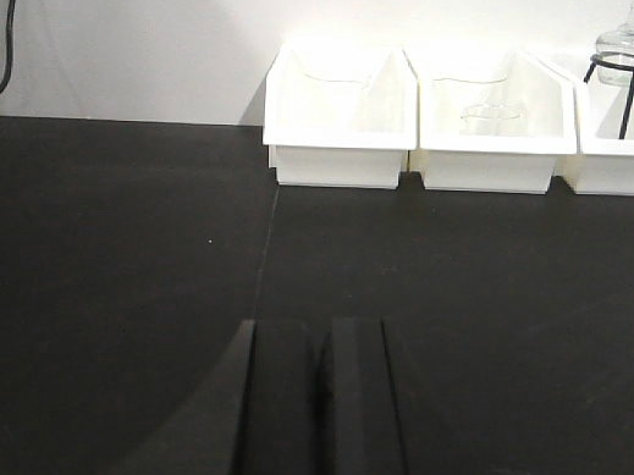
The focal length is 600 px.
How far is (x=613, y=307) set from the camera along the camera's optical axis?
1.494ft

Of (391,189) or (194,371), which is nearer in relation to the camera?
(194,371)

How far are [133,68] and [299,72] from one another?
0.235m

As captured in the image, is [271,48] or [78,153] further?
[271,48]

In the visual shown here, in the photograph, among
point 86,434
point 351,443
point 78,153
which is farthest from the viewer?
point 78,153

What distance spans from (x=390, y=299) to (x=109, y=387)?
20.5 cm

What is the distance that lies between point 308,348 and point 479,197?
55.6cm

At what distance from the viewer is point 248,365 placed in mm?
99

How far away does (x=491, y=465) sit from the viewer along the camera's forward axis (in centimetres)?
32.2

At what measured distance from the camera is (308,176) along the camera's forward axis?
0.639 metres

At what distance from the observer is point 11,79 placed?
2.652ft

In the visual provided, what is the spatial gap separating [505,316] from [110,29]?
617 mm

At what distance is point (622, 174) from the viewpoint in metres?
0.627

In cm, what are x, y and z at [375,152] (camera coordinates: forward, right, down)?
(61.7, 6.0, -8.8)

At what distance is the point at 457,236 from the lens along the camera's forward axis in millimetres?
550

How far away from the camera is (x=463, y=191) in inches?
25.34

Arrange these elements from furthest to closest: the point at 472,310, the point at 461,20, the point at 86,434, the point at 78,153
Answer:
the point at 461,20 → the point at 78,153 → the point at 472,310 → the point at 86,434

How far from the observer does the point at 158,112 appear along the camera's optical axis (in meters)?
0.828

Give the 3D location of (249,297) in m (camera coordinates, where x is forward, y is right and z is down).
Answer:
(0.454, -0.051, 0.045)

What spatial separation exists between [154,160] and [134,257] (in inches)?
8.89

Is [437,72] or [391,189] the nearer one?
[391,189]

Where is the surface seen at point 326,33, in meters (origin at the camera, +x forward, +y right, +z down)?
(0.773, 0.012, -0.265)

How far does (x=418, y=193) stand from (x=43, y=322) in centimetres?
37.8
